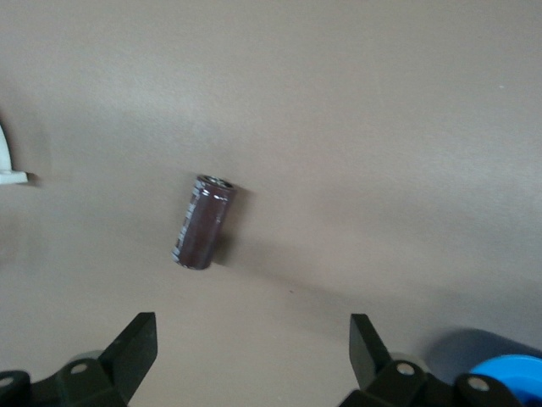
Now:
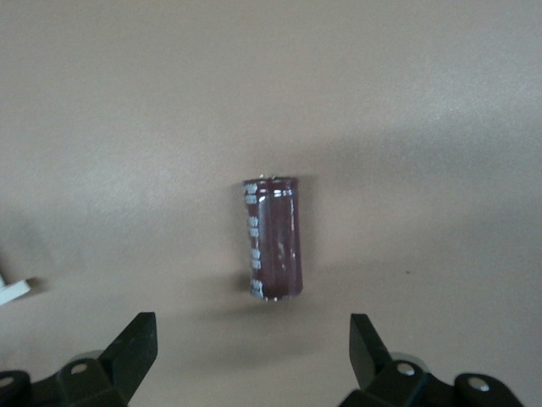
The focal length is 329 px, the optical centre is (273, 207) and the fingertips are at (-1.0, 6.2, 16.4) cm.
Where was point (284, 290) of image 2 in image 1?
[192, 262]
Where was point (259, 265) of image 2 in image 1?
[182, 238]
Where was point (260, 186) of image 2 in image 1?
[205, 187]
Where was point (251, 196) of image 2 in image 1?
[197, 189]
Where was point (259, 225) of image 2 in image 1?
[193, 212]
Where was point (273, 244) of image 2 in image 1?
[197, 228]
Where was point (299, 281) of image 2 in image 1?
[207, 261]
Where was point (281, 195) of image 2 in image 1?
[218, 198]
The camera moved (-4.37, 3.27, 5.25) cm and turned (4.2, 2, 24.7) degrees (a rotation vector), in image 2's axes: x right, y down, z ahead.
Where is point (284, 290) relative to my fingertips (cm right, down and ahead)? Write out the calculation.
Same point in image 1: (192, 262)
Lens distortion: small
Without the rotation = (192, 262) rotated by (-4.2, -2, -24.7) degrees = (215, 319)
Shift in x = 215 - 284 = -69 px
Pixels from centre = 215 - 273 = -58 px
Depth = (focal length * move right - pixels from centre * move ahead) / shift = (329 * (-4.37) - (-58) * 5.25) / (-69) = (-1437.73 - (-304.5)) / (-69) = -1133.23 / (-69) = 16.4 cm
Right of the camera = (x - centre x) * depth / focal length = (284 - 273) * 16.4 / 329 = 0.5 cm
Down from the camera = (y - centre y) * depth / focal length = (290 - 207) * 16.4 / 329 = 4.1 cm
From the fingertips = (right, down, depth) - fingertips = (0.5, 4.1, 16.4) - (-1.0, 6.2, 16.4) = (1.5, -2.1, 0.0) cm
Between the fingers? no
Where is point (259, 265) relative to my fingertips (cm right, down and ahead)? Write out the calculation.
Same point in image 1: (182, 238)
Lens distortion: small
Without the rotation = (182, 238) rotated by (-4.2, -2, -24.7) degrees = (196, 301)
Shift in x = 196 - 259 = -63 px
Pixels from centre = 196 - 273 = -77 px
Depth = (focal length * move right - pixels from centre * move ahead) / shift = (329 * (-4.37) - (-77) * 5.25) / (-63) = (-1437.73 - (-404.25)) / (-63) = -1033.48 / (-63) = 16.4 cm
Right of the camera = (x - centre x) * depth / focal length = (259 - 273) * 16.4 / 329 = -0.7 cm
Down from the camera = (y - centre y) * depth / focal length = (265 - 207) * 16.4 / 329 = 2.9 cm
From the fingertips = (right, down, depth) - fingertips = (-0.7, 2.9, 16.4) - (-1.0, 6.2, 16.4) = (0.3, -3.3, 0.0) cm
Between the fingers? no
